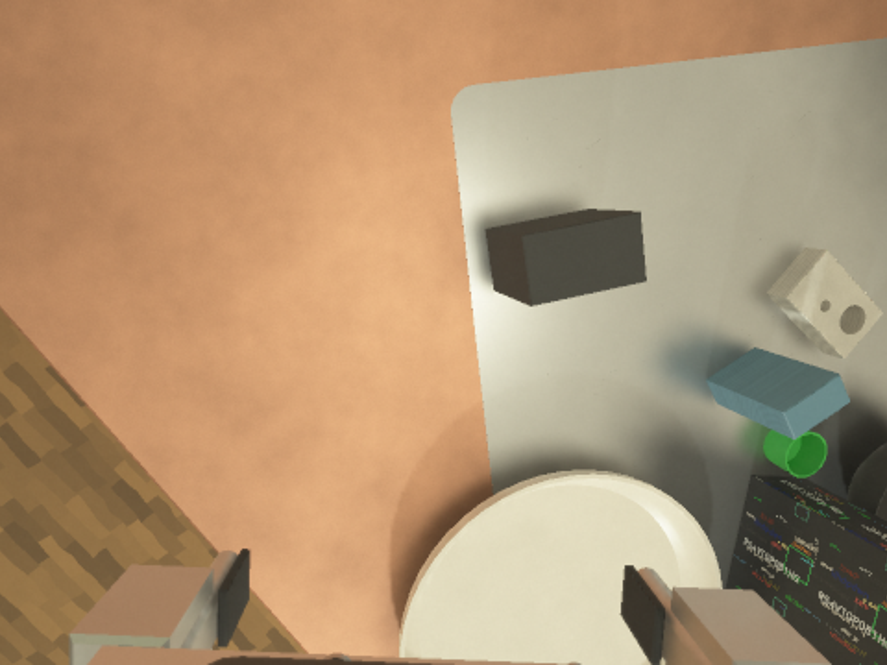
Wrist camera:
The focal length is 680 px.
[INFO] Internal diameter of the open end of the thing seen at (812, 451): 3 centimetres
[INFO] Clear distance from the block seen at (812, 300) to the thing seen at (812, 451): 6 centimetres
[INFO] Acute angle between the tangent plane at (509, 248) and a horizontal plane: 90 deg
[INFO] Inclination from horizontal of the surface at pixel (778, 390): 90 deg
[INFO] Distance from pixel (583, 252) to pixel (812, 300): 20 centimetres
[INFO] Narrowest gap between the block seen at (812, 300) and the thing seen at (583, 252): 13 centimetres
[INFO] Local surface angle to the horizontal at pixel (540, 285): 1 deg
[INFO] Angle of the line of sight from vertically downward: 19 deg
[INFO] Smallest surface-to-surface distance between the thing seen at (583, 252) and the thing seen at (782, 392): 12 centimetres
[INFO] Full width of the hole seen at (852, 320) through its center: 2 centimetres
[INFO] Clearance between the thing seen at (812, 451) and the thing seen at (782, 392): 4 centimetres
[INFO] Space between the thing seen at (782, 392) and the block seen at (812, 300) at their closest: 3 centimetres
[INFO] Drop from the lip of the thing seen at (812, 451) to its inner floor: 2 centimetres
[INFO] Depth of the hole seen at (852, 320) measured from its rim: 2 centimetres
